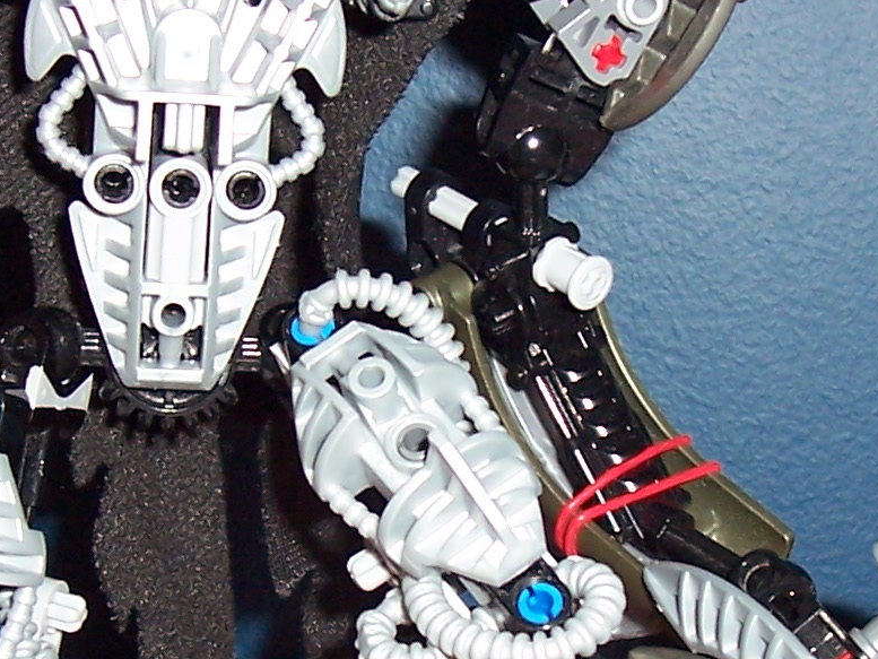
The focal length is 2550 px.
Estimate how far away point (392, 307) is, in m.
0.315
